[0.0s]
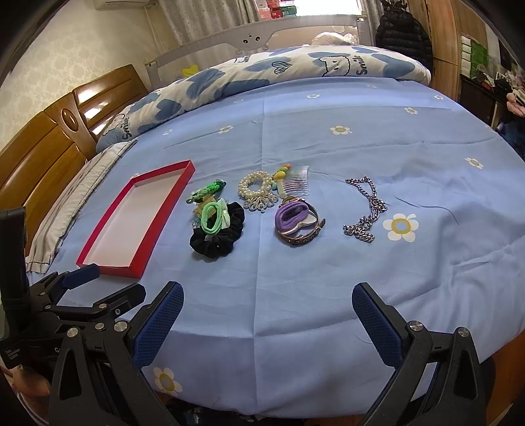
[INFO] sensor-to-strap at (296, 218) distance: 0.248 metres.
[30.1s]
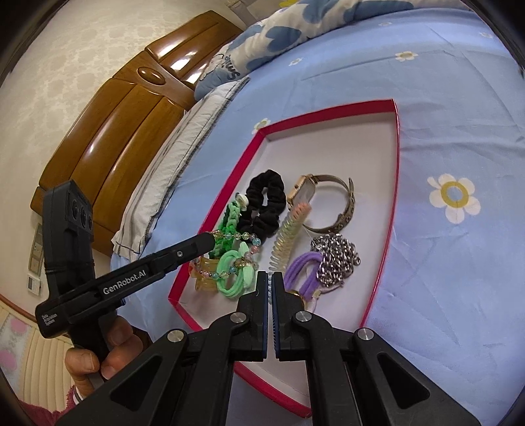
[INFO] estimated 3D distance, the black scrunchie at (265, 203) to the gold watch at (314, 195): 0.058 metres.
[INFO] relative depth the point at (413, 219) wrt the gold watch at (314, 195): -0.073 metres.
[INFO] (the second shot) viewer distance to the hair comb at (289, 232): 0.166 metres.
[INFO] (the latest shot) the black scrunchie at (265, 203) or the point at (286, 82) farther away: The point at (286, 82).
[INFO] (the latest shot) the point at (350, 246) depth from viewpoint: 0.142 metres.
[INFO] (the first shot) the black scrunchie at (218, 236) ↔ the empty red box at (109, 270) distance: 0.204 metres.
